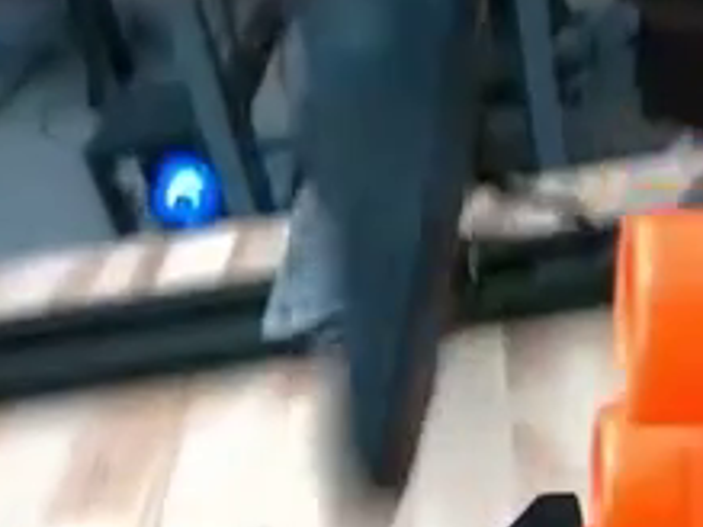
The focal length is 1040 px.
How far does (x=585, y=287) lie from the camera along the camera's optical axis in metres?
0.553

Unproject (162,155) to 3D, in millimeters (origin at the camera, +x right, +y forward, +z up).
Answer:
(-409, 2551, 238)

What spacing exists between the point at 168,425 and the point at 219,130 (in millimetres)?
1750

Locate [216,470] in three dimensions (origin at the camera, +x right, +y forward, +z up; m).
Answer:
(-0.062, 0.514, -0.099)

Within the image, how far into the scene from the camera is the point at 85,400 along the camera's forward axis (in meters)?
0.602

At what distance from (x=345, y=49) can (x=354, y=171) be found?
0.035 ft

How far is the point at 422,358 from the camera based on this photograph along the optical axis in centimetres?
7.9

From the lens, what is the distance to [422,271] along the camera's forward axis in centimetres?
8.0

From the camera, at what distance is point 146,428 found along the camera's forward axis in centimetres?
56.1

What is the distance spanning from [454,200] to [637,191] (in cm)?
61.3

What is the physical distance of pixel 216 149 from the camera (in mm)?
2308

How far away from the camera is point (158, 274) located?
2.332 feet

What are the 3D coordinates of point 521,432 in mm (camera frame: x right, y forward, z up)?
(80, 483, -79)

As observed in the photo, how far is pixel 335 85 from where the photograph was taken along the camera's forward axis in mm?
88

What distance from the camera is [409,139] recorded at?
0.274 feet
